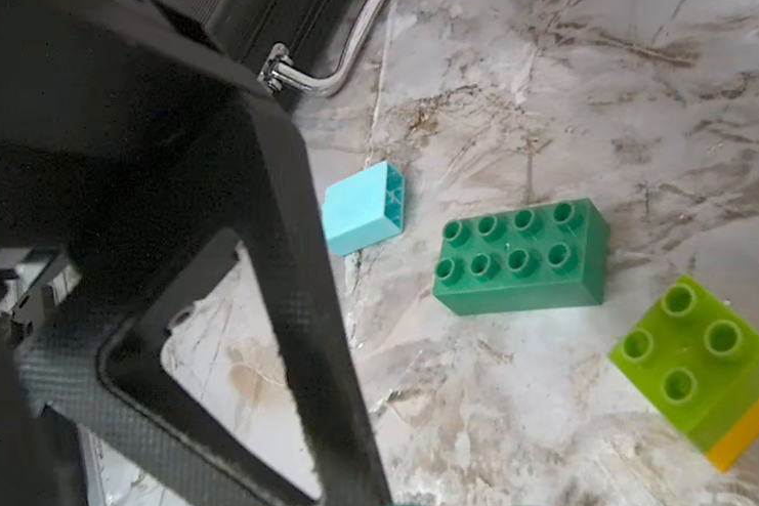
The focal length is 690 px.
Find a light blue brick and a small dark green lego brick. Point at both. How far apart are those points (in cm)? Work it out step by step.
Light blue brick: at (367, 199), depth ≈ 32.3 cm
Small dark green lego brick: at (523, 258), depth ≈ 25.1 cm
Offset in the image plane ≈ 7.2 cm
Depth offset = 32.3 − 25.1 = 7.2 cm
Total distance = √(offset in the image plane² + depth offset²) = √(7.2² + 7.2²) = 10.2 cm
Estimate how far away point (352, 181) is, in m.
0.335
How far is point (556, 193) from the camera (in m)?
0.283
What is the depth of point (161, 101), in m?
0.107
